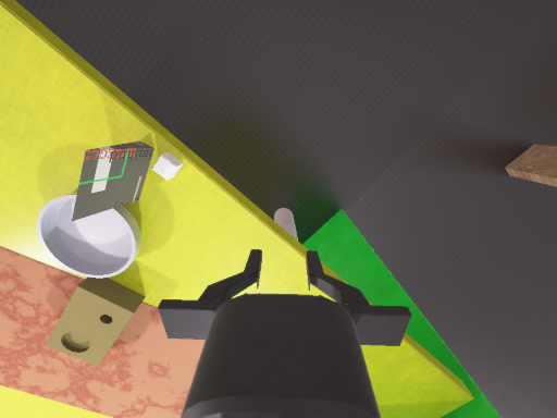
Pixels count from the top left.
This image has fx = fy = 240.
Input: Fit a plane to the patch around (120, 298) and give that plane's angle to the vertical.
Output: 1 degree
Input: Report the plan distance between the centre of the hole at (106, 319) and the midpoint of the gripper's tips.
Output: 219 mm
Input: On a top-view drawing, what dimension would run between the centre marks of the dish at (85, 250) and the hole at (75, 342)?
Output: 135 mm
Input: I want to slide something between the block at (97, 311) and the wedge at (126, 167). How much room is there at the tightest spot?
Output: 103 mm
